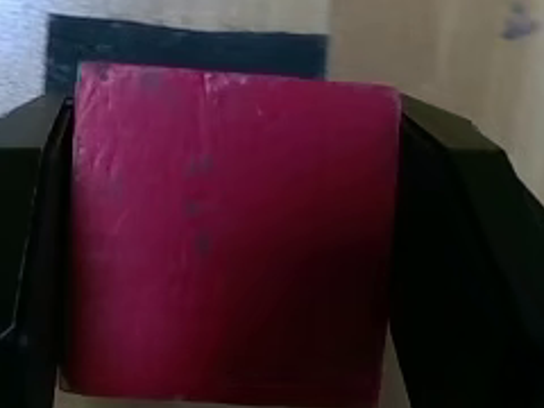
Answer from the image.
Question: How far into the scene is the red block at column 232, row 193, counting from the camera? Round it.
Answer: That's 0.11 meters.

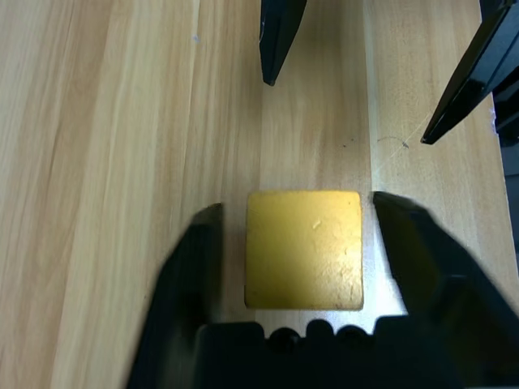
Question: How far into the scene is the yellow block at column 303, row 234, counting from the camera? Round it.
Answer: That's 0.11 meters.

